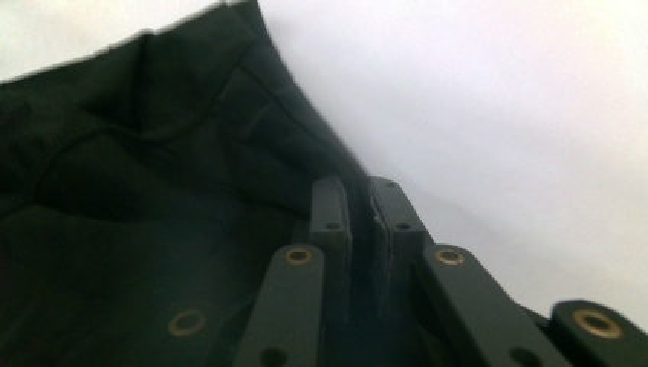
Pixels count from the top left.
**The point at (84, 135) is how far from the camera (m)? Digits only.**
0.167

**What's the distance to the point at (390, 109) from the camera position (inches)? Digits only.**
6.3

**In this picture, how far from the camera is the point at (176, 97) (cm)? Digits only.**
16.9

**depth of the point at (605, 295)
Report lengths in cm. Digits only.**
11.5

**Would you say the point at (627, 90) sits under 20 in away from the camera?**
yes

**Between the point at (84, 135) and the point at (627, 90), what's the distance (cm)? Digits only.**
27.0

